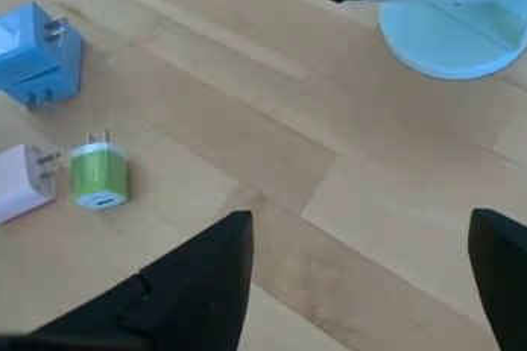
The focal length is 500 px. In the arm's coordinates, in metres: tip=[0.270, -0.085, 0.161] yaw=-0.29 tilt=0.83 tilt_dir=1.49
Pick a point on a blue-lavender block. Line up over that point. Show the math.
Blue-lavender block: pixel (11, 52)
Spot straight below the gripper: (413, 322)
Offset right in the image ≈ -0.250 m
Offset up in the image ≈ 0.170 m
Image right, in the arm's axes = (cos(yaw), sin(yaw)) = (cos(-0.29), sin(-0.29)) = (0.958, -0.286)
Image up, in the arm's axes = (-sin(yaw), cos(yaw)) = (0.286, 0.958)
Move = offset right × image right + offset up × image up = -0.250 × (0.958, -0.286) + 0.170 × (0.286, 0.958) = (-0.191, 0.234) m
Goal = tip + move = (0.270, -0.085) + (-0.191, 0.234) = (0.079, 0.149) m
Length of the move = √((-0.191)² + 0.234²) = 0.302 m
Lined up before the move (within 0.02 m)? 0.302 ≥ 0.02, so no
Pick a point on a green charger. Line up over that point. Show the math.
Green charger: pixel (99, 158)
Spot straight below the gripper: (413, 322)
Offset right in the image ≈ -0.188 m
Offset up in the image ≈ 0.098 m
Image right, in the arm's axes = (cos(yaw), sin(yaw)) = (cos(-0.29), sin(-0.29)) = (0.958, -0.286)
Image up, in the arm's axes = (-sin(yaw), cos(yaw)) = (0.286, 0.958)
Move = offset right × image right + offset up × image up = -0.188 × (0.958, -0.286) + 0.098 × (0.286, 0.958) = (-0.152, 0.148) m
Goal = tip + move = (0.270, -0.085) + (-0.152, 0.148) = (0.118, 0.063) m
Length of the move = √((-0.152)² + 0.148²) = 0.212 m
Lined up before the move (within 0.02 m)? 0.212 ≥ 0.02, so no
